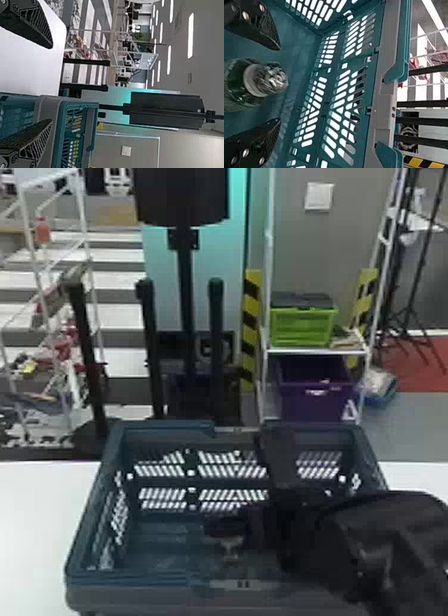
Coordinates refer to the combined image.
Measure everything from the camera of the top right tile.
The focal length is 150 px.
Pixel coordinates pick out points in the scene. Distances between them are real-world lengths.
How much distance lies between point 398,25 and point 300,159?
28.0 centimetres

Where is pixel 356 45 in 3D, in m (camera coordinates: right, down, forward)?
(0.037, -0.070, 0.272)

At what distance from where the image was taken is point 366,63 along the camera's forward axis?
0.238 m

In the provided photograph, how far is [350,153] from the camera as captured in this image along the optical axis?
19.9 centimetres

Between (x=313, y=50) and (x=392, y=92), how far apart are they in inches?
10.70

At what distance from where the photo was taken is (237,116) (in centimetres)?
27.8

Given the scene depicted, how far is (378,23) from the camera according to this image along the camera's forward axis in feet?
0.805

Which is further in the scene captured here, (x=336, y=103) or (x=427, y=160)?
(x=427, y=160)

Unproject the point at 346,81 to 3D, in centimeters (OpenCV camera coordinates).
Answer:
(1.7, -0.4, 26.1)

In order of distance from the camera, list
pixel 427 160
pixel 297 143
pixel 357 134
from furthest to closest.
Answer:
pixel 427 160 > pixel 297 143 > pixel 357 134

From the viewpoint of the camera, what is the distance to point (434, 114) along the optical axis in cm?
158.0

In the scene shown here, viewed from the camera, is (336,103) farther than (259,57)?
No

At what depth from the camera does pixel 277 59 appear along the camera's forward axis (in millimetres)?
339

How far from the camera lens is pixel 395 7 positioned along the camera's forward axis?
0.745ft

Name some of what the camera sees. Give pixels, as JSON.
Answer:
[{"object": "transparent bottle", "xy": [239, 83]}]

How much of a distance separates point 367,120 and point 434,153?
1.693 meters

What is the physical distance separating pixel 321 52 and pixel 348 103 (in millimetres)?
188

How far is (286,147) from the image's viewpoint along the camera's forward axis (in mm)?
326
